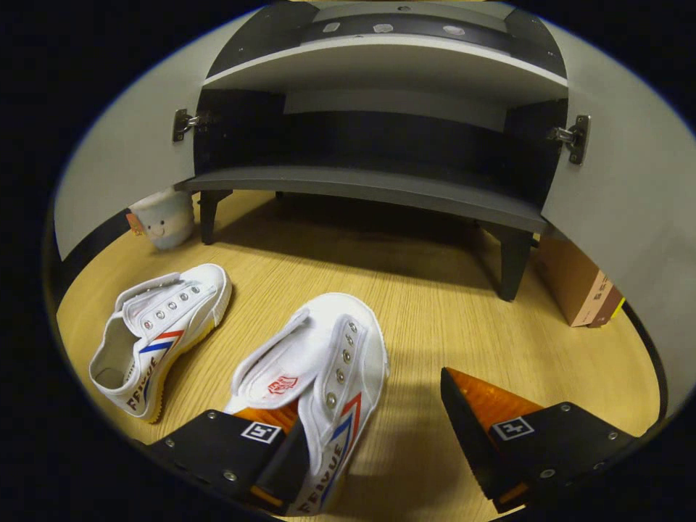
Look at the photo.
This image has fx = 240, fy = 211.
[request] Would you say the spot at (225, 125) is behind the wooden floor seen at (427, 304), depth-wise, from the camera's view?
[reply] Yes.
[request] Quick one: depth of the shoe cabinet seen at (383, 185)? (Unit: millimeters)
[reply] Roughly 226 millimeters.
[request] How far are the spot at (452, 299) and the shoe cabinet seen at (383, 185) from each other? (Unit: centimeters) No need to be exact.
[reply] Roughly 16 centimeters.
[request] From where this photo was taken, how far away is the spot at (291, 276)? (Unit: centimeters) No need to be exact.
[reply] Roughly 26 centimeters.
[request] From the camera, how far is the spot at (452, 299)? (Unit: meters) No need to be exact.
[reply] Roughly 0.23 meters.
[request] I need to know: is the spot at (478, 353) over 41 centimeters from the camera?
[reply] No.
